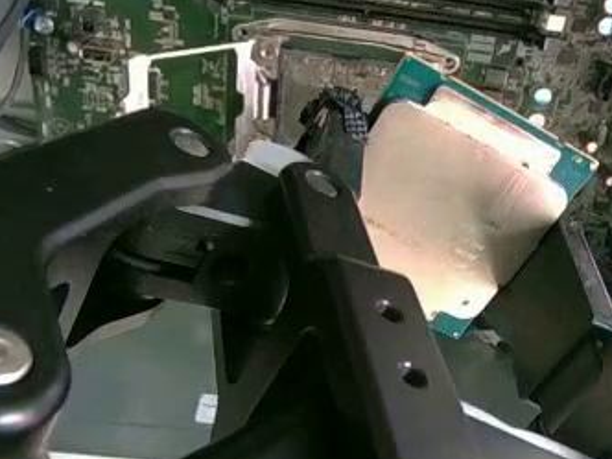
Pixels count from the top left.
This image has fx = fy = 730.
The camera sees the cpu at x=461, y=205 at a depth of 15 centimetres.
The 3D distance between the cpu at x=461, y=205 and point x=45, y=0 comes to 26 centimetres.
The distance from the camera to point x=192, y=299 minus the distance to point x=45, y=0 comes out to -23 centimetres.
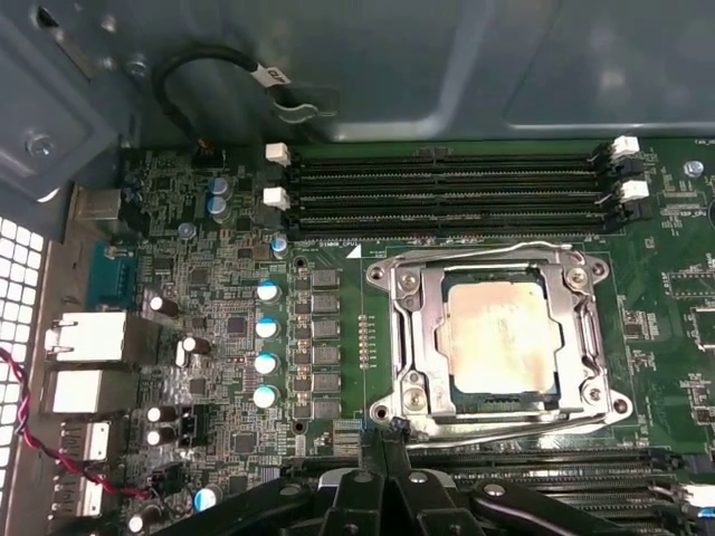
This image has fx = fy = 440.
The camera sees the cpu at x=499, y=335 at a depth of 17 centimetres.
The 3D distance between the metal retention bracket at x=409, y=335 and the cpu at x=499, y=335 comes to 4 centimetres.
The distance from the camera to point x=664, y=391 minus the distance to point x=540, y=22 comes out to 3 centimetres.
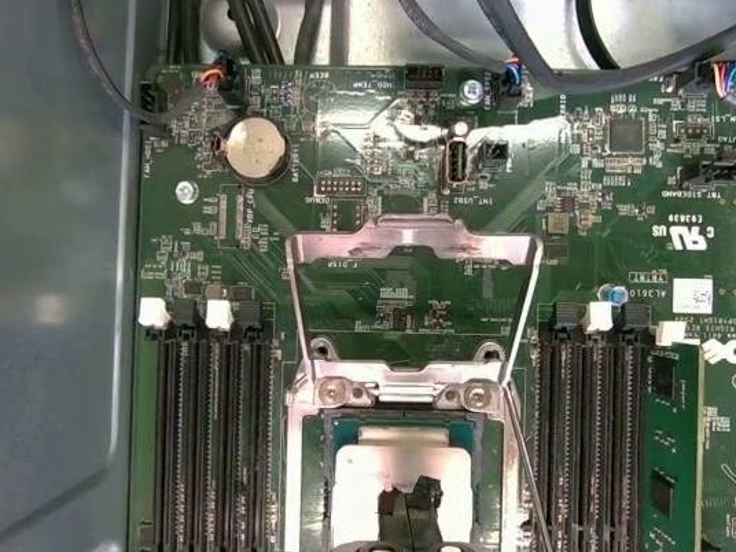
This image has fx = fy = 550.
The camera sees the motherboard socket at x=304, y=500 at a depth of 18 centimetres.
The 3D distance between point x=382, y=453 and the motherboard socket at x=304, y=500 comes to 3 centimetres.
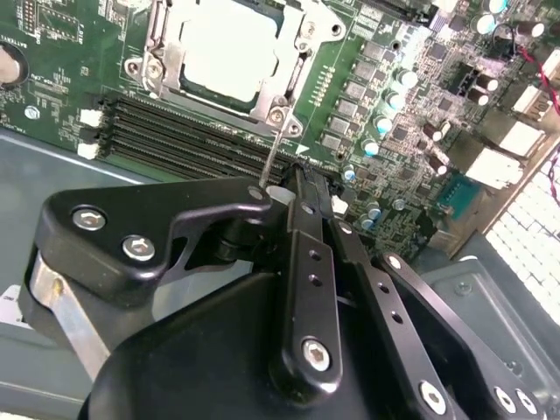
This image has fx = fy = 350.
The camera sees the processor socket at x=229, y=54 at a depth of 17 centimetres.
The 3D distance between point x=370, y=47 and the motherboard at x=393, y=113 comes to 4 centimetres.
